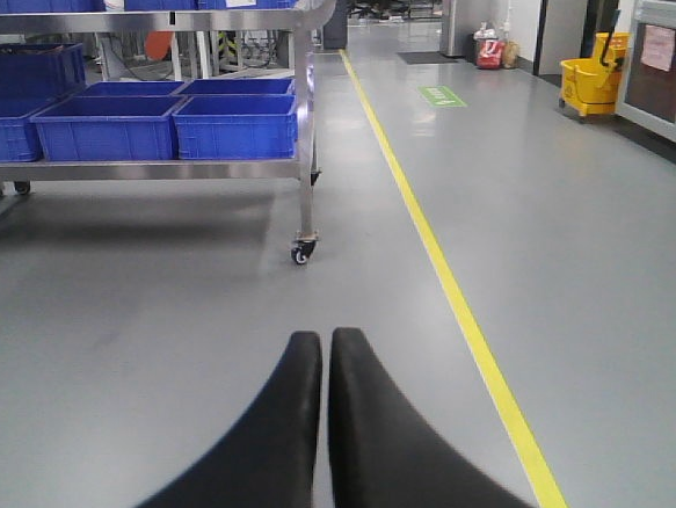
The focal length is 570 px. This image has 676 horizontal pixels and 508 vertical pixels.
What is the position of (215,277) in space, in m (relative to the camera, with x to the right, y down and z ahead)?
(-0.428, 0.083, 2.000)

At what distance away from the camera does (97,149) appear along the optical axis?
75.34 inches

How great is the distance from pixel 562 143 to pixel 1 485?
3.160m

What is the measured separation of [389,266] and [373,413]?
1983mm

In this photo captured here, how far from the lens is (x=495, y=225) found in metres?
2.364

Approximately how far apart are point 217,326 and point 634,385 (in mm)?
1158

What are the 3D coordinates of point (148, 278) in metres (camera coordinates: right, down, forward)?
(-0.656, 0.086, 1.994)

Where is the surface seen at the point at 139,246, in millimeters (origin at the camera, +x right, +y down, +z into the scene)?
(-766, -30, 2211)

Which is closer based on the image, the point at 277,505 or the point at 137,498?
the point at 277,505

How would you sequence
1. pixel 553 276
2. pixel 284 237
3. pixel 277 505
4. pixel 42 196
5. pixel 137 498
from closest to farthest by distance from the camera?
pixel 277 505 < pixel 137 498 < pixel 553 276 < pixel 284 237 < pixel 42 196

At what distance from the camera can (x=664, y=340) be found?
5.558 feet

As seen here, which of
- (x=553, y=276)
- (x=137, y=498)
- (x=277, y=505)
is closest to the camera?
(x=277, y=505)

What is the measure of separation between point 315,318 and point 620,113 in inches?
104.24

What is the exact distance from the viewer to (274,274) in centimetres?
201.4

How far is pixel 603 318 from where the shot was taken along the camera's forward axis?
5.870 feet

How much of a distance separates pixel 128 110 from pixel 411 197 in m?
1.264

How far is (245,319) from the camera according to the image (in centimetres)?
177.4

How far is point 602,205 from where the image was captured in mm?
2553

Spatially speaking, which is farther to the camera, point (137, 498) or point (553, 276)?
point (553, 276)

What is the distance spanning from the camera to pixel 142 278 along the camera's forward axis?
1.994m

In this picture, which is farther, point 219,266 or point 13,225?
point 13,225

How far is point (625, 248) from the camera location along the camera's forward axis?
86.18 inches

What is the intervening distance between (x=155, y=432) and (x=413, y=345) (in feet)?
2.378
